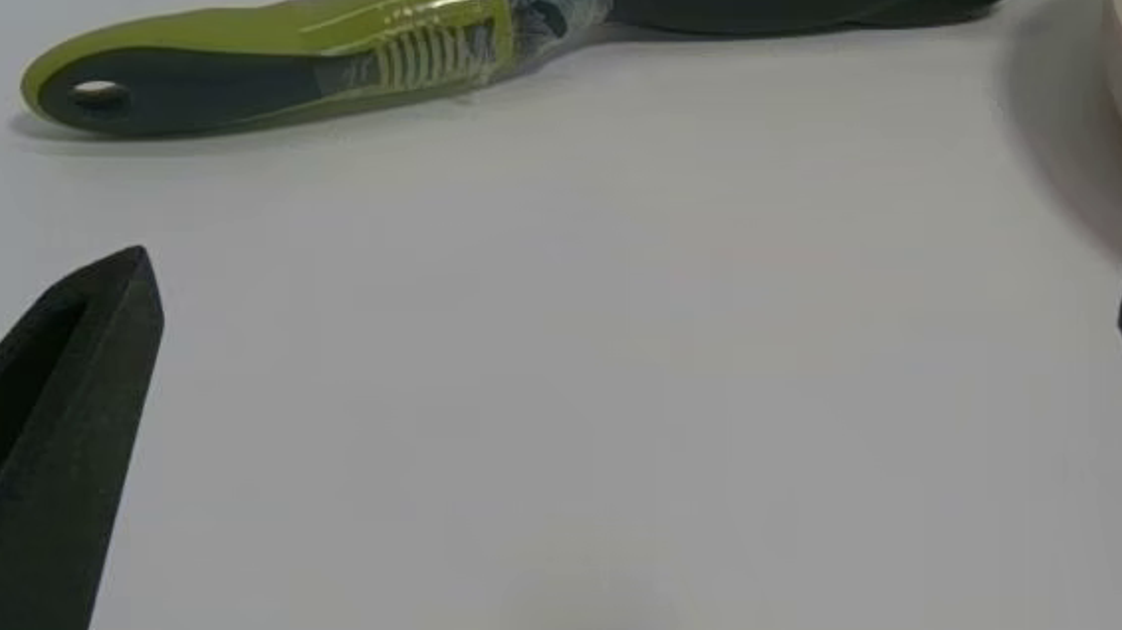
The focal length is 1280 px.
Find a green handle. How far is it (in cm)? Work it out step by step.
Pixel: (195, 72)
Edge pixels: (26, 101), (512, 17)
Size in pixels = √((512 − 26)² + (101 − 17)²) = 493 px
True size ≈ 11.6 cm
Distance from the camera = focal length × true size / size in pixels = 1280 × 11.6 / 493 = 30.1 cm
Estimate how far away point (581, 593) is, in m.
0.217
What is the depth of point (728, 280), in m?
0.278
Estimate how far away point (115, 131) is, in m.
0.304
